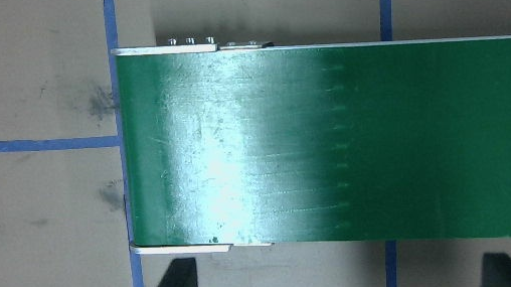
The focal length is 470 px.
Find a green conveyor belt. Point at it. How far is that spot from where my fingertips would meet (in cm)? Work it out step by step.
Where the fingertips would meet: pixel (335, 266), depth ≈ 16.0 cm
Green conveyor belt: pixel (485, 137), depth ≈ 34.7 cm
Ahead = object depth - fingertip depth = 34.7 - 16.0 = 18.7 cm
Right of the fingertips ≈ 12.5 cm
Down from the fingertips ≈ -2.8 cm
Distance = √(ahead² + right² + down²) = √(18.7² + 12.5² + (-2.8)²) = 22.7 cm
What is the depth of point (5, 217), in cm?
44.6
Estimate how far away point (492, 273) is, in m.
0.137
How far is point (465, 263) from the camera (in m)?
0.431
